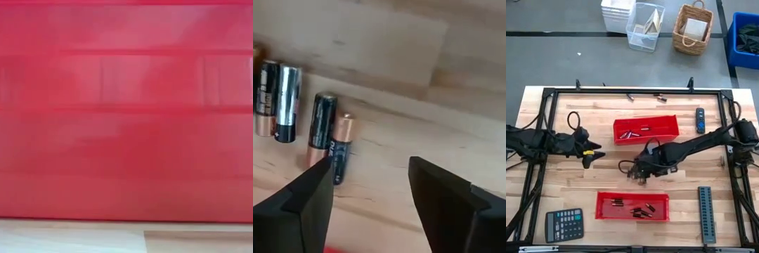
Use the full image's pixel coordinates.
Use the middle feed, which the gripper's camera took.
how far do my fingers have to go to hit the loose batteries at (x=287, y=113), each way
Left: 52 mm, up: 13 mm, forward: 40 mm

